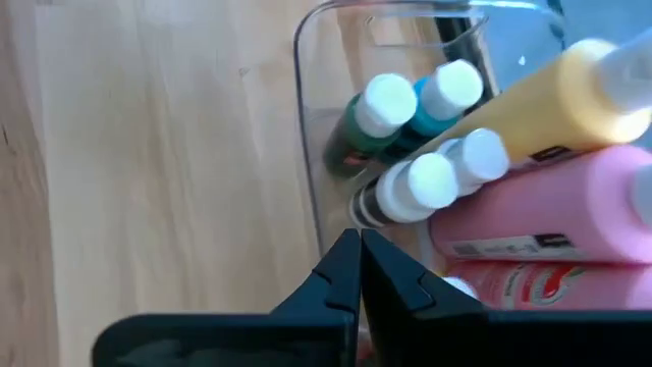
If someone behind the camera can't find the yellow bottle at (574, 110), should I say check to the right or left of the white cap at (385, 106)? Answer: right
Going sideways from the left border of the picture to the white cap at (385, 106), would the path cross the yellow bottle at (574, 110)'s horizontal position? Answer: no
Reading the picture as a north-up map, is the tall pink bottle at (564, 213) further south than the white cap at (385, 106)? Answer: yes
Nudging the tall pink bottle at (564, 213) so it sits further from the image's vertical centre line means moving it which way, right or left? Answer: right
